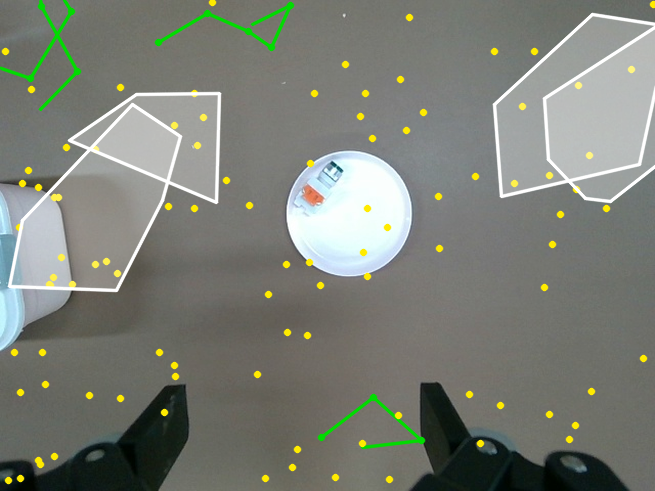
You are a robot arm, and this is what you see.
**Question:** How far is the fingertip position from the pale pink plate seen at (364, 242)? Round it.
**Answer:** About 45 cm straight-line.

